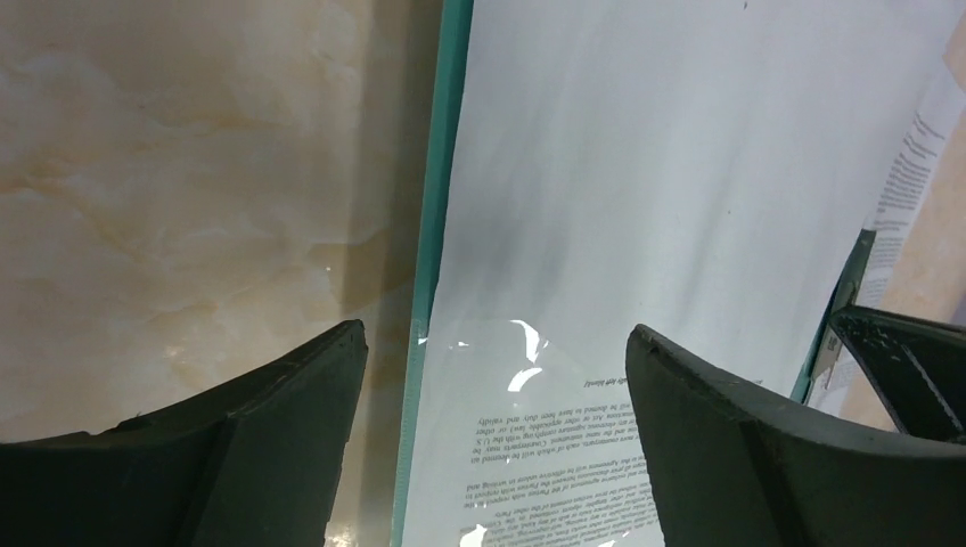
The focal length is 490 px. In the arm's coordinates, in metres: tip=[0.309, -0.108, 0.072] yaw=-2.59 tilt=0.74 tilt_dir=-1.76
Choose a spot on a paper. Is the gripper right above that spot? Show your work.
Paper: at (682, 128)
Where the gripper would land: (415, 280)
Error right in the image ≈ 0.125 m
Error up in the image ≈ 0.056 m
Image right, in the arm's axes = (cos(yaw), sin(yaw)) = (cos(-2.59), sin(-2.59)) = (-0.852, -0.524)
Image up, in the arm's axes = (-sin(yaw), cos(yaw)) = (0.524, -0.852)
Move = error right × image right + error up × image up = 0.125 × (-0.852, -0.524) + 0.056 × (0.524, -0.852) = (-0.077, -0.113) m
Target = tip + move = (0.309, -0.108) + (-0.077, -0.113) = (0.232, -0.221) m
Distance to move = √((-0.077)² + (-0.113)²) = 0.137 m
Lined up (within 0.02 m)? 0.137 ≥ 0.02, so no
